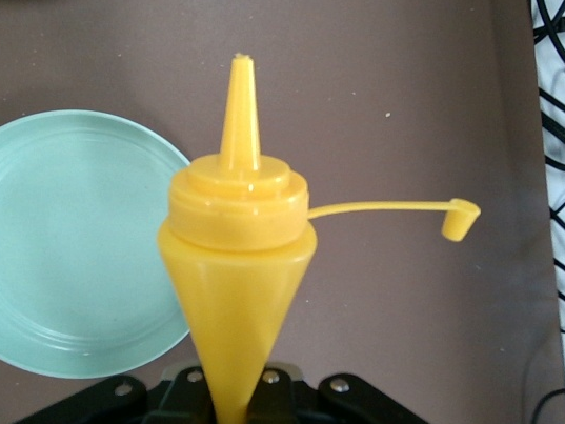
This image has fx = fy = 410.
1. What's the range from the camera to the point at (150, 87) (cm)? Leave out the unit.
29.8
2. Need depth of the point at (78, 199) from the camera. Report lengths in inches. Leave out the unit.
11.6
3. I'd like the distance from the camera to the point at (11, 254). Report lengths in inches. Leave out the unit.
11.4
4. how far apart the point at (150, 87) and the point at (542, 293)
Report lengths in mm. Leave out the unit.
421
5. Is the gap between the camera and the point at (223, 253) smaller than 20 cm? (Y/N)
Y
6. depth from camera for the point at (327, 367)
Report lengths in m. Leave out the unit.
0.382
